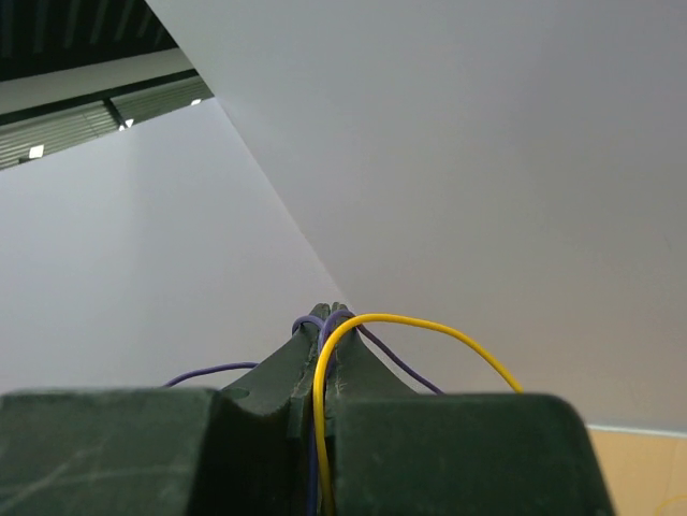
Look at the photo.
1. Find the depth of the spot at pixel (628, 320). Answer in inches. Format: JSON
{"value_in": 23.8}
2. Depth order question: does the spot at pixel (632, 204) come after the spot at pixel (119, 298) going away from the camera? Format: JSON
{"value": false}
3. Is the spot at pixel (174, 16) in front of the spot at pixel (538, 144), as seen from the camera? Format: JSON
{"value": false}
